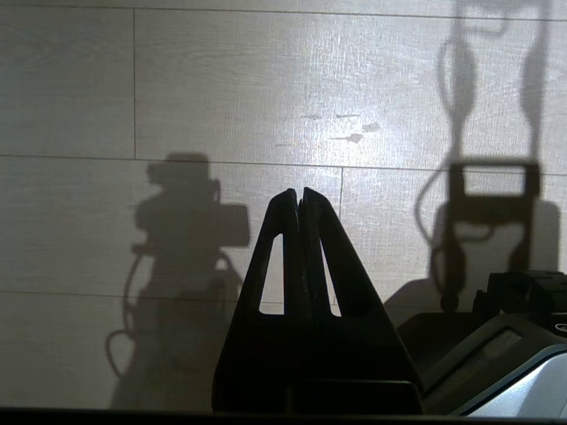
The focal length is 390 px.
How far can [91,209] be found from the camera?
1.724 ft

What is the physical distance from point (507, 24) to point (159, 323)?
0.62 m

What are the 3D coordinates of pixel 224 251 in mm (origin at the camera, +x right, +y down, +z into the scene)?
(-84, 54, 538)

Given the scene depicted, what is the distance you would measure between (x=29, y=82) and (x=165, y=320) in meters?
0.38

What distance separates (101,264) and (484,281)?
1.784 ft

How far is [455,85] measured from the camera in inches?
20.35

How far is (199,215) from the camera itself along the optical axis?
530mm

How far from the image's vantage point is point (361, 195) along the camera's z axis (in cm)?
53.4

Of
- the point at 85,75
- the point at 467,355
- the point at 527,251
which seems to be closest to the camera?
the point at 467,355

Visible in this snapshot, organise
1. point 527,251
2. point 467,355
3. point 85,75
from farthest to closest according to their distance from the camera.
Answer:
point 527,251
point 85,75
point 467,355

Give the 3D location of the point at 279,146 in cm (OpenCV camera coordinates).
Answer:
(-0.6, -8.9, 52.2)

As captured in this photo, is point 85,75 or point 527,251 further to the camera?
point 527,251

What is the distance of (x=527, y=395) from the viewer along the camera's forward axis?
31.3cm

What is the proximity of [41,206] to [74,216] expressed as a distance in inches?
1.95

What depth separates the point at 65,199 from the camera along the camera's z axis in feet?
1.72

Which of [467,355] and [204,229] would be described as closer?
[467,355]

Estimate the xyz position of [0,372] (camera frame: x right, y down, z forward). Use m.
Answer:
(-0.430, 0.244, 0.555)

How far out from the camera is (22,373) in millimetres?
555

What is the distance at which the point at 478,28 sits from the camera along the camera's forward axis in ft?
1.67

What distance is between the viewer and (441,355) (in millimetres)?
559

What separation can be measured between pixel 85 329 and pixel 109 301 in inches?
2.26

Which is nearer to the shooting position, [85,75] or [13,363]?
[85,75]

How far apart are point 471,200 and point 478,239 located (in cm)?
5.6
